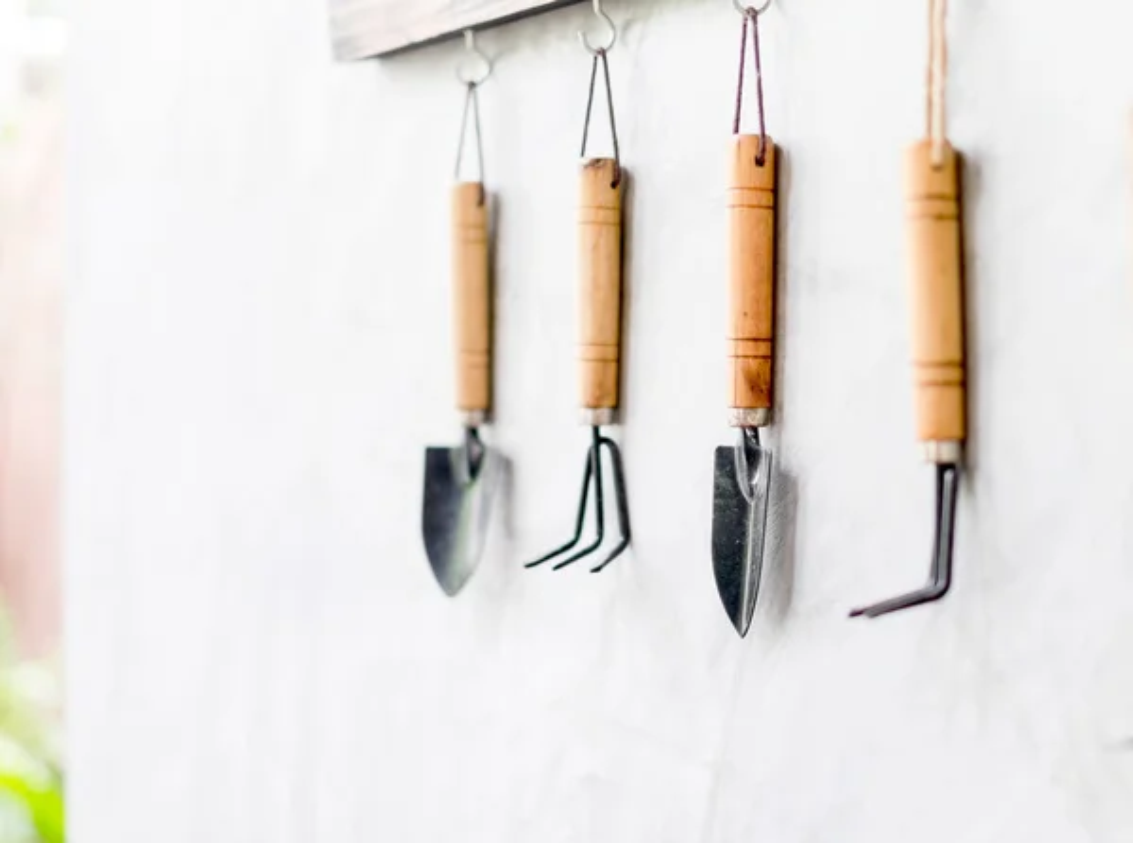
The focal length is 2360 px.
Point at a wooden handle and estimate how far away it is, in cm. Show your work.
Pixel: (935, 292)
Edges: (928, 140), (943, 439)
Apparent span = sqrt((943 - 928)^2 + (439 - 140)^2) = 299 px
Real span: about 11.7 cm
Distance from the camera = focal length * real span / apparent span = 2360 * 11.7 / 299 = 92.3 cm
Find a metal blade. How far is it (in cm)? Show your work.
Pixel: (739, 528)
Edges: (741, 636), (743, 447)
Apparent span = sqrt((743 - 741)^2 + (636 - 447)^2) = 189 px
Real span: about 8.0 cm
Distance from the camera = focal length * real span / apparent span = 2360 * 8.0 / 189 = 99.9 cm
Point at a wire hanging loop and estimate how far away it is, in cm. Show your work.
Pixel: (610, 106)
Edges: (597, 50), (610, 186)
Apparent span = sqrt((610 - 597)^2 + (186 - 50)^2) = 137 px
Real span: about 6.3 cm
Distance from the camera = focal length * real span / apparent span = 2360 * 6.3 / 137 = 108.5 cm
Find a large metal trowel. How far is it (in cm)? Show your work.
Pixel: (746, 380)
Edges: (739, 630), (758, 135)
Apparent span = sqrt((758 - 739)^2 + (630 - 135)^2) = 495 px
Real span: about 21.0 cm
Distance from the camera = focal length * real span / apparent span = 2360 * 21.0 / 495 = 100.1 cm
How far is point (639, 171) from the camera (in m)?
1.076
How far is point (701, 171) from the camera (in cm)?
104.6
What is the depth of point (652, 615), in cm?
107.4
